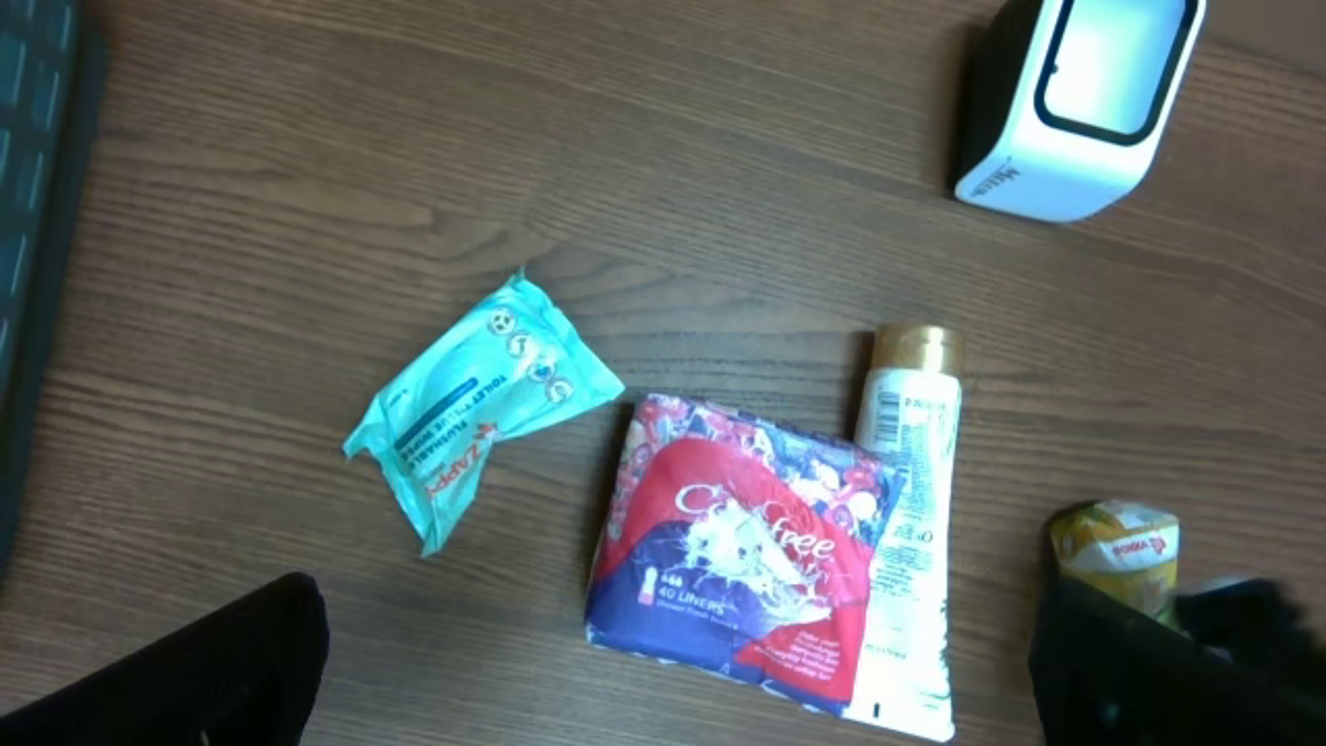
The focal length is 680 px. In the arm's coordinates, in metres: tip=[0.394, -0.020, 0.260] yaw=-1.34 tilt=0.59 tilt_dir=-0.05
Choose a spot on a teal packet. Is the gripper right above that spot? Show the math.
Teal packet: at (508, 376)
Spot straight below the gripper: (568, 491)
Gap right in the picture ~ -0.032 m
Gap up in the picture ~ 0.057 m
Picture right, in the arm's axes = (cos(yaw), sin(yaw)) = (cos(-1.34), sin(-1.34)) = (0.229, -0.973)
Picture up, in the arm's axes = (-sin(yaw), cos(yaw)) = (0.973, 0.229)
Move = gap right * picture right + gap up * picture up = -0.032 * (0.229, -0.973) + 0.057 * (0.973, 0.229) = (0.048, 0.044) m
Target = tip + move = (0.394, -0.020) + (0.048, 0.044) = (0.442, 0.024) m
Distance to move = sqrt(0.048**2 + 0.044**2) = 0.065 m
Lined up (within 0.02 m)? 0.065 >= 0.02, so no
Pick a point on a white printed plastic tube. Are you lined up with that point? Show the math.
White printed plastic tube: at (914, 390)
Spot straight below the gripper: (568, 491)
Gap right in the picture ~ 0.170 m
Gap up in the picture ~ 0.054 m
Picture right, in the arm's axes = (cos(yaw), sin(yaw)) = (cos(-1.34), sin(-1.34)) = (0.229, -0.973)
Picture up, in the arm's axes = (-sin(yaw), cos(yaw)) = (0.973, 0.229)
Move = gap right * picture right + gap up * picture up = 0.170 * (0.229, -0.973) + 0.054 * (0.973, 0.229) = (0.091, -0.153) m
Target = tip + move = (0.394, -0.020) + (0.091, -0.153) = (0.485, -0.173) m
Distance to move = sqrt(0.091**2 + (-0.153)**2) = 0.178 m
Lined up (within 0.02 m)? 0.178 >= 0.02, so no
